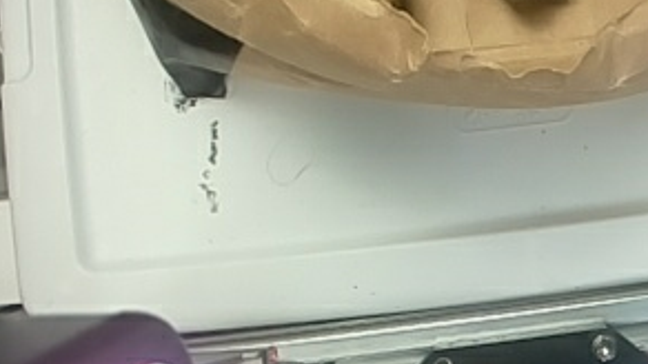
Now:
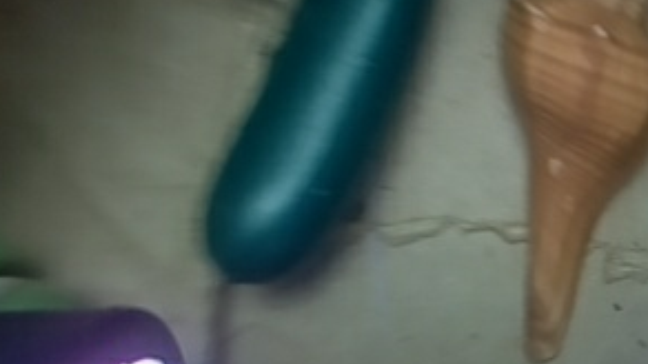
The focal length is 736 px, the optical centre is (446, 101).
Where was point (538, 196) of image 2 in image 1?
out of view
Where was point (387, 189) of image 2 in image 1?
out of view
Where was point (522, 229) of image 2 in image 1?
out of view
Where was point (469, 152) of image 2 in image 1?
out of view
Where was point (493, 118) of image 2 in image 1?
out of view
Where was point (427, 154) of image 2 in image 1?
out of view
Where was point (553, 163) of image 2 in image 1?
out of view
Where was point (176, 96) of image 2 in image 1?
out of view
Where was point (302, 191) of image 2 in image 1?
out of view
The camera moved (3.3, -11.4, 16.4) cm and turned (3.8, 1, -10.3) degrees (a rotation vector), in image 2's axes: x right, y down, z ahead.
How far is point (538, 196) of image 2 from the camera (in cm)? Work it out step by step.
In image 1: out of view, so can't triangulate
Depth by eye: about 13.9 cm
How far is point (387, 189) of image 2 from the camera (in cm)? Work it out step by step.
In image 1: out of view, so can't triangulate
Depth by eye: about 14.5 cm
